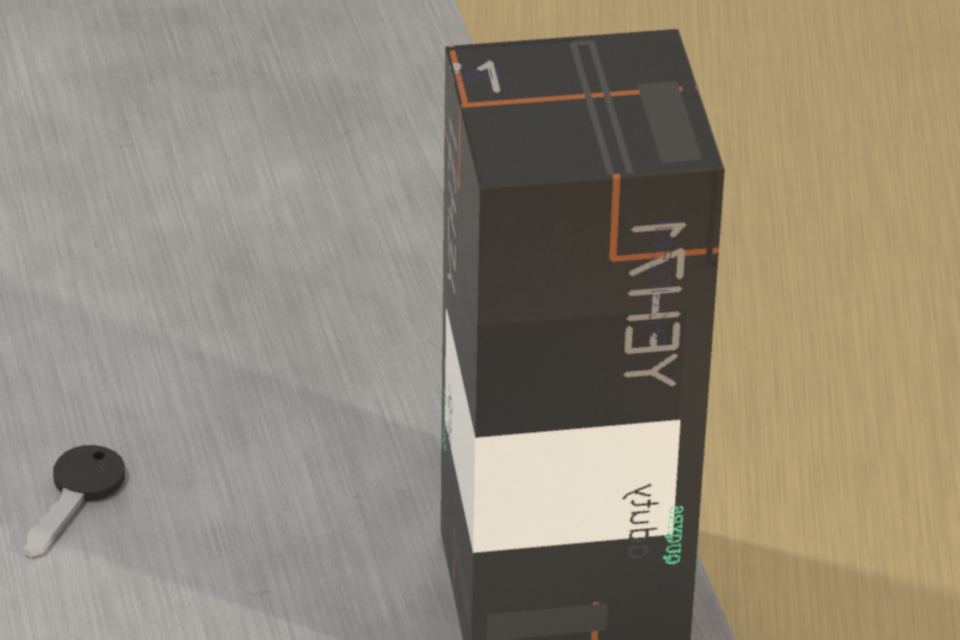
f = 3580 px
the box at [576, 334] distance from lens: 99 centimeters.
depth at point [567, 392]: 100 centimeters.
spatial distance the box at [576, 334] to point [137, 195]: 30 centimeters.
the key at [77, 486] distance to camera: 113 centimeters.
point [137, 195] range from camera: 125 centimeters.
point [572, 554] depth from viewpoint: 104 centimeters.
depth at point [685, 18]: 134 centimeters.
